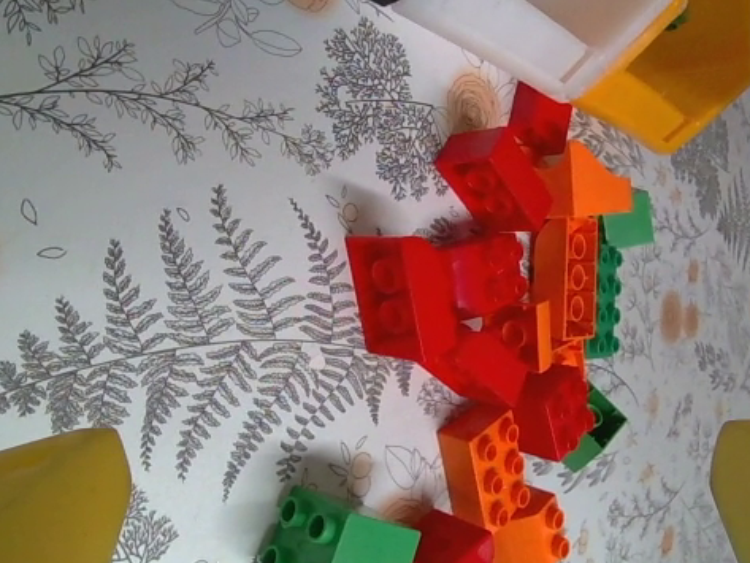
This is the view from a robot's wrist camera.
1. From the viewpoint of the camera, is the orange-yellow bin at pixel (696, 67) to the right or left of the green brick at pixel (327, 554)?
Right
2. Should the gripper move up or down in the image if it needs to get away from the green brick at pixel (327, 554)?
Up
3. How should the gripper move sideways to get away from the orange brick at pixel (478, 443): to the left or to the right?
Left
